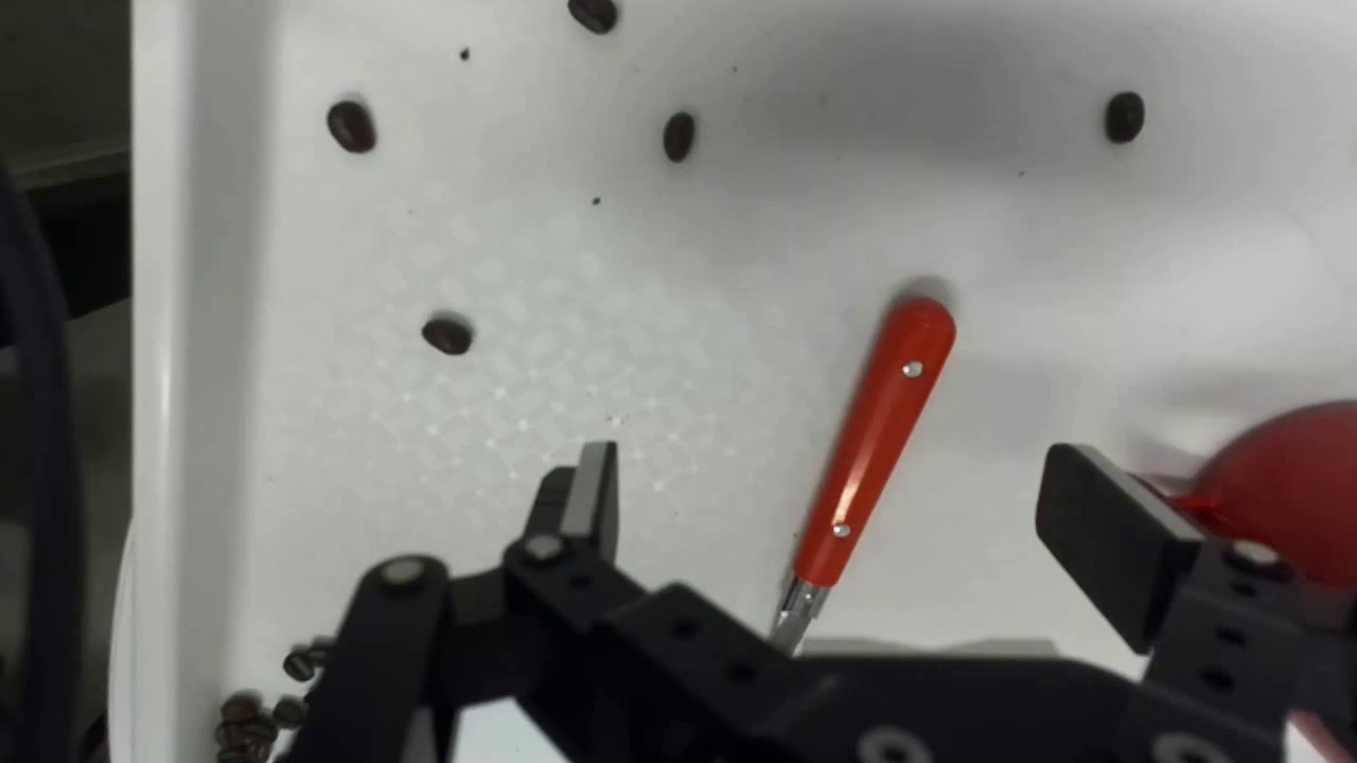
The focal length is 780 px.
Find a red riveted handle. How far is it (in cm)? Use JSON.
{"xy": [916, 337], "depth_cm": 19.4}
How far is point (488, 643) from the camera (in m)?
0.111
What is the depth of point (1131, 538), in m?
0.129
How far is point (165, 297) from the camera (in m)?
0.185
